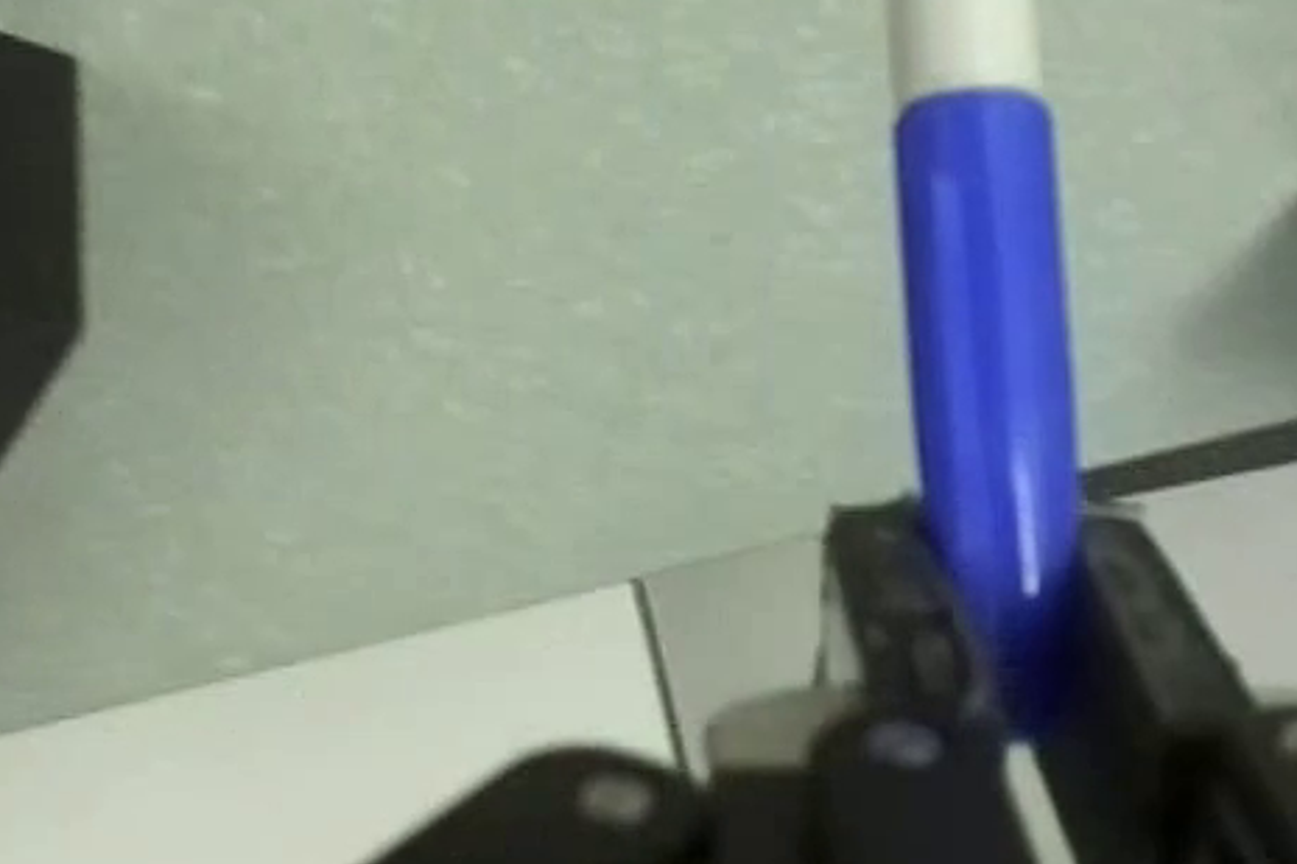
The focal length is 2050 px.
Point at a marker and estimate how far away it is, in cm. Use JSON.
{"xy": [974, 127], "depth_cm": 16.5}
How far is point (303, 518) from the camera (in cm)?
53.3
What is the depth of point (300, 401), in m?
0.496
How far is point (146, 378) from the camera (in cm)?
48.1
